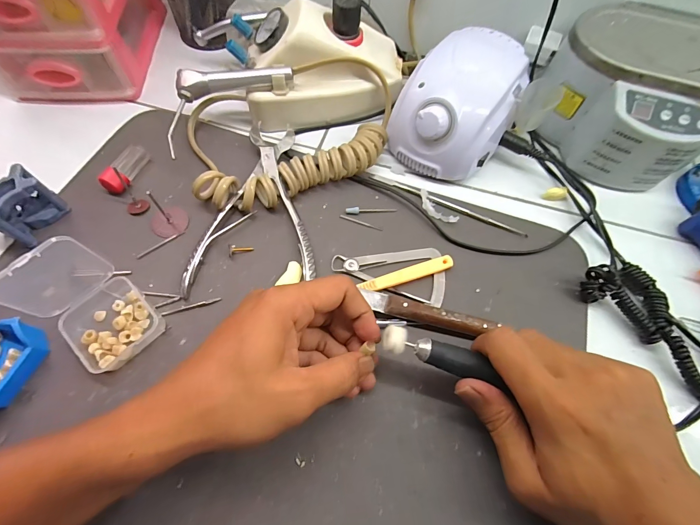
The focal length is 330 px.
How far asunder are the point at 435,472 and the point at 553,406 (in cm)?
9.8

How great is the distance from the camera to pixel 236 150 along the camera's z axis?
350 mm

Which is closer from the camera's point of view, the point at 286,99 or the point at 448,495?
the point at 448,495

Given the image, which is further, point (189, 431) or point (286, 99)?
point (286, 99)

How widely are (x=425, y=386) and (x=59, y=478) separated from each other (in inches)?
8.65

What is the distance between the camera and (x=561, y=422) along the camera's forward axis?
179 millimetres

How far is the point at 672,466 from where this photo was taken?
18.0 centimetres

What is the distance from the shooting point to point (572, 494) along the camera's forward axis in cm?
17.7

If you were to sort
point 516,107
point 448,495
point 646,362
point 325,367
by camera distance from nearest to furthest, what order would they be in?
point 325,367, point 448,495, point 646,362, point 516,107

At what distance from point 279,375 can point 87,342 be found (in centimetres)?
17.0

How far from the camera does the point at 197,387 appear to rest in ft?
0.58

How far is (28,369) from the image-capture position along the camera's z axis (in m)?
0.24

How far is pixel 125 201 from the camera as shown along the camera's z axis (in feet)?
1.05

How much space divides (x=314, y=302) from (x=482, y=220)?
19.9 cm

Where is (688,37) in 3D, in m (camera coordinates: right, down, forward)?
(0.317, -0.210, 0.313)

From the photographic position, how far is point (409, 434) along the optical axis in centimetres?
24.0

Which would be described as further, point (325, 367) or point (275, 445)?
point (275, 445)

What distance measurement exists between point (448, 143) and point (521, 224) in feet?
0.35

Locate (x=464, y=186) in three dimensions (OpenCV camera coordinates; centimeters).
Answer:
(11.9, -7.9, 34.6)

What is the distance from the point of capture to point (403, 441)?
23.8cm

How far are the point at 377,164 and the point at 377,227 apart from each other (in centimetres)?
7.8

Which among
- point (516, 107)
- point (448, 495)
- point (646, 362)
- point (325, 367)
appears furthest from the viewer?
point (516, 107)

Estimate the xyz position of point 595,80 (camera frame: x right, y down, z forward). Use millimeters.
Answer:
(229, -169, 312)
